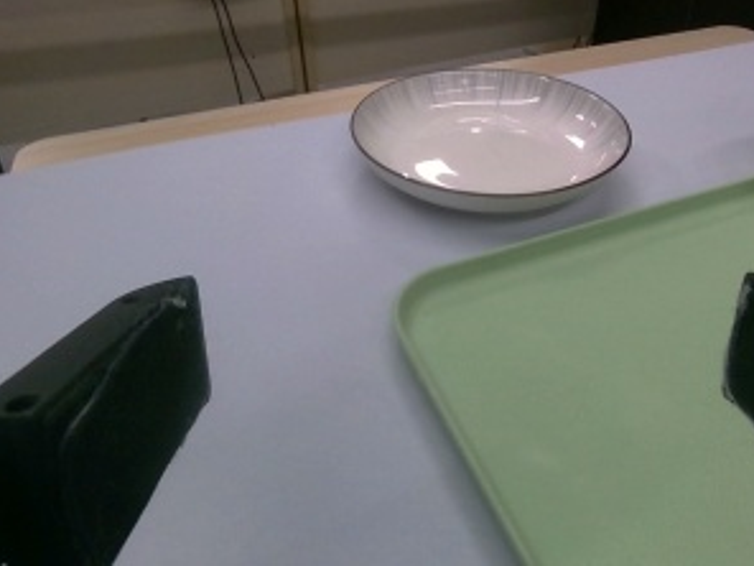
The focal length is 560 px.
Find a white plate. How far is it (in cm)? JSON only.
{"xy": [490, 138], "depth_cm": 39.9}
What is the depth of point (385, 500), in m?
0.20
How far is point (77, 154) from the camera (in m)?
0.45
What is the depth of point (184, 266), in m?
0.30
